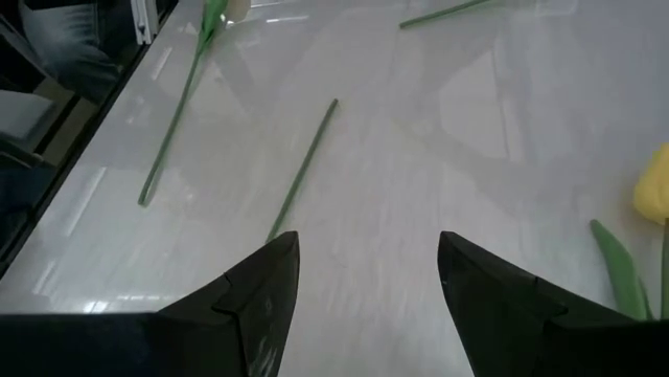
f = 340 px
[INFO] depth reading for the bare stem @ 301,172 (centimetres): 25.9
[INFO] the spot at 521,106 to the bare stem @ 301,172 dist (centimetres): 17.1
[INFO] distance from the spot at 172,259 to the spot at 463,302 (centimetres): 21.9
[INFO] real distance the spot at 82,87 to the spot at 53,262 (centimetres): 100.8
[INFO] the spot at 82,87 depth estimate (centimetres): 101.6
